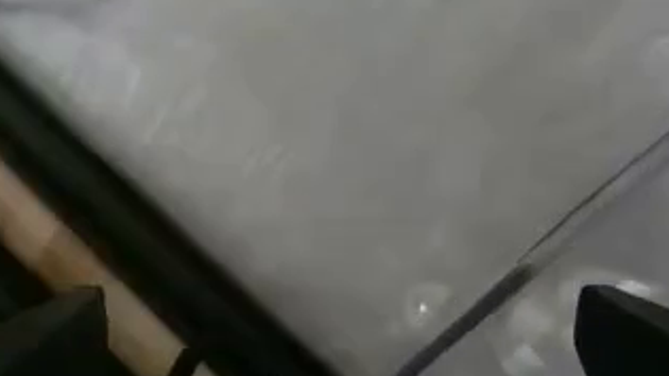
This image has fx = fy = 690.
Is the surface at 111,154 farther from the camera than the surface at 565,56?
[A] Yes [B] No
A
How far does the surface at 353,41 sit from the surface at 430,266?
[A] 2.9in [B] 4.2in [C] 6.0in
A
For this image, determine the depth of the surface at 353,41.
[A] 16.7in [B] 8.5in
B
